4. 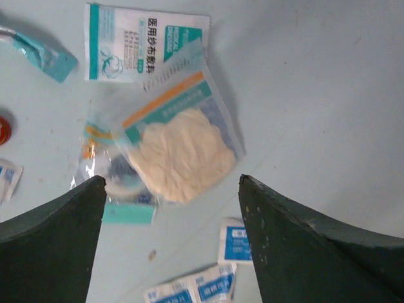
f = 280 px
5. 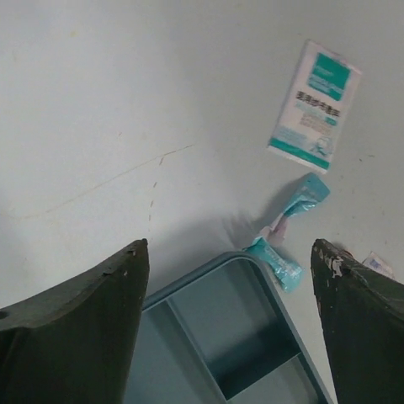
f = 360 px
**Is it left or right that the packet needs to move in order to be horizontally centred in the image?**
Left.

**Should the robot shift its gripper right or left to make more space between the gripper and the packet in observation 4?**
Right.

